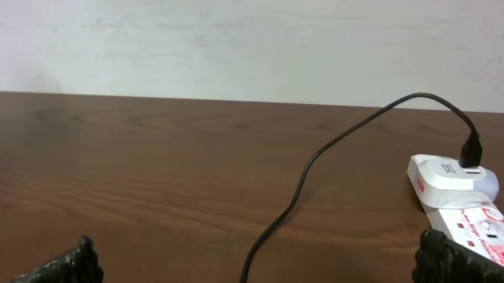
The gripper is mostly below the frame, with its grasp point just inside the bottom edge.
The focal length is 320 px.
**State whether the socket at x=490, y=238 appears left or right of the gripper. Use a full sentence.**
With the gripper as reference, the socket at x=490, y=238 sits to the right.

